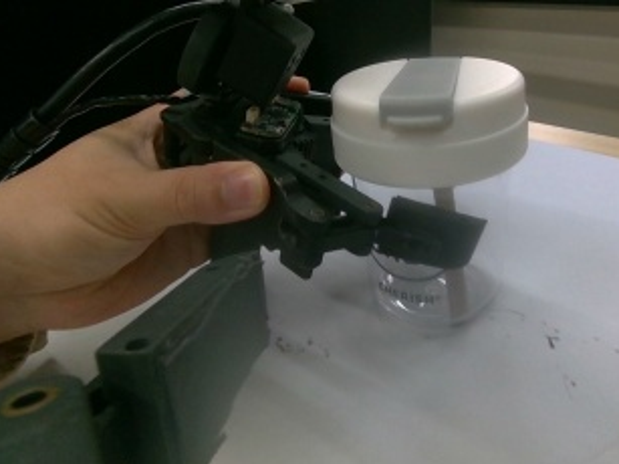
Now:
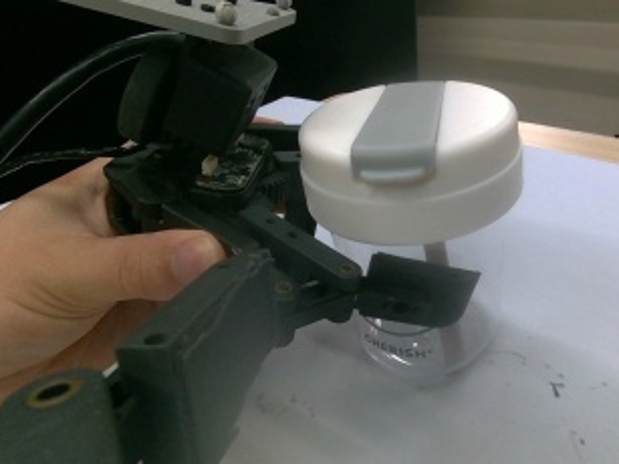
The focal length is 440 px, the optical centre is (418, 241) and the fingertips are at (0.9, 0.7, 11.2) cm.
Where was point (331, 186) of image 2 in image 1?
[359, 133]
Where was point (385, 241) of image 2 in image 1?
[403, 183]
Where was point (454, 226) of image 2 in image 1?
[464, 172]
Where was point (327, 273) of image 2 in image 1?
[354, 208]
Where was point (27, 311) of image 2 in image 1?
[92, 227]
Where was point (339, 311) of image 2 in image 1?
[362, 242]
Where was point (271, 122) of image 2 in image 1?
[301, 91]
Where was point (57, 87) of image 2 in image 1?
[122, 43]
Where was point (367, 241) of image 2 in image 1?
[388, 183]
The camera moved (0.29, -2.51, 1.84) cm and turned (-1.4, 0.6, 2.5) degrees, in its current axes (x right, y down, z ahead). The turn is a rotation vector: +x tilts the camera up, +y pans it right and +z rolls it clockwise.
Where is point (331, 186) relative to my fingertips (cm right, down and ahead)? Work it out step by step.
Same point in image 1: (359, 133)
Lens distortion: small
With the camera's turn undone = (359, 133) rotated by (1.4, -0.6, -2.5) degrees = (349, 124)
Parallax in y = 124 - 186 = -62 px
Pixels from centre = 124 - 241 = -117 px
Depth = (focal length * move down - pixels from centre * move ahead) / parallax = (440 * (-2.51) - (-117) * 1.84) / (-62) = (-1104.4 - (-215.28)) / (-62) = -889.12 / (-62) = 14.3 cm
Right of the camera = (x - centre x) * depth / focal length = (331 - 418) * 14.3 / 440 = -2.8 cm
Down from the camera = (y - centre y) * depth / focal length = (186 - 241) * 14.3 / 440 = -1.8 cm
Offset = (right, down, depth) - fingertips = (-2.8, -1.8, 14.3) - (0.9, 0.7, 11.2) = (-3.7, -2.5, 3.1) cm
Between the fingers? no
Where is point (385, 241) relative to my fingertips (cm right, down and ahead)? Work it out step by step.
Same point in image 1: (403, 183)
Lens distortion: small
With the camera's turn undone = (403, 183) rotated by (1.4, -0.6, -2.5) degrees = (396, 173)
Parallax in y = 173 - 241 = -68 px
Pixels from centre = 173 - 241 = -68 px
Depth = (focal length * move down - pixels from centre * move ahead) / parallax = (440 * (-2.51) - (-68) * 1.84) / (-68) = (-1104.4 - (-125.12)) / (-68) = -979.28 / (-68) = 14.4 cm
Right of the camera = (x - centre x) * depth / focal length = (385 - 418) * 14.4 / 440 = -1.1 cm
Down from the camera = (y - centre y) * depth / focal length = (241 - 241) * 14.4 / 440 = 0.0 cm
Offset = (right, down, depth) - fingertips = (-1.1, 0.0, 14.4) - (0.9, 0.7, 11.2) = (-2.0, -0.7, 3.2) cm
Between the fingers? no
